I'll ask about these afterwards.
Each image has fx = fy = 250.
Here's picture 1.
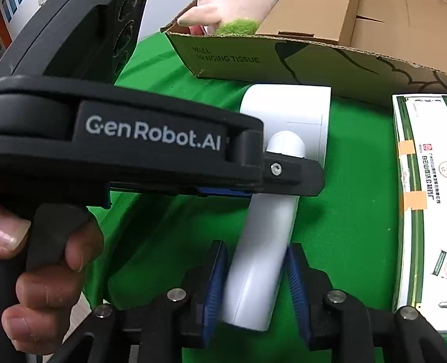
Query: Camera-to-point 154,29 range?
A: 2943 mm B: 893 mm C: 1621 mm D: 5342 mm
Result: C: 1621 mm
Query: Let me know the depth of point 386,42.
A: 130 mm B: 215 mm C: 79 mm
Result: B: 215 mm
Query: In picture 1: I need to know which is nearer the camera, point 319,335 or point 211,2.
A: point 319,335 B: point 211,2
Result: A: point 319,335
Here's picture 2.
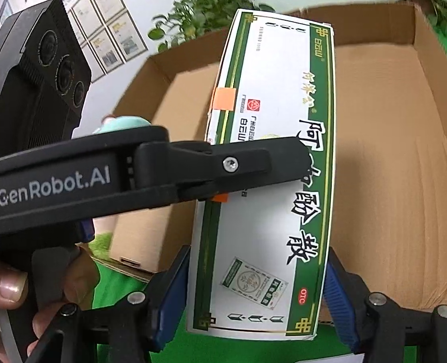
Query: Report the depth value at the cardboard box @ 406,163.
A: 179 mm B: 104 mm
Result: A: 179 mm
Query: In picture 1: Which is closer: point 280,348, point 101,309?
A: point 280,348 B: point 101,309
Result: B: point 101,309
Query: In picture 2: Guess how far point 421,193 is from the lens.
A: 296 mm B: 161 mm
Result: B: 161 mm
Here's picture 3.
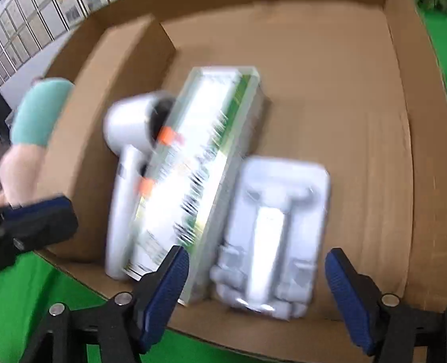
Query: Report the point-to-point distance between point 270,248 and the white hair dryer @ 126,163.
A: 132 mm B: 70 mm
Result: A: 132 mm
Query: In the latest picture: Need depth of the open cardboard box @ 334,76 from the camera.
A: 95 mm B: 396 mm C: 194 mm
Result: C: 194 mm
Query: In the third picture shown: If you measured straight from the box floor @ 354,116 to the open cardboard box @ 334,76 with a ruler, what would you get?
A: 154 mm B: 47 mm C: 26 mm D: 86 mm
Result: B: 47 mm
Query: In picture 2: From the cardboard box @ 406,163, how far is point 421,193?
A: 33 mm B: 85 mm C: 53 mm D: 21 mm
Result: A: 33 mm
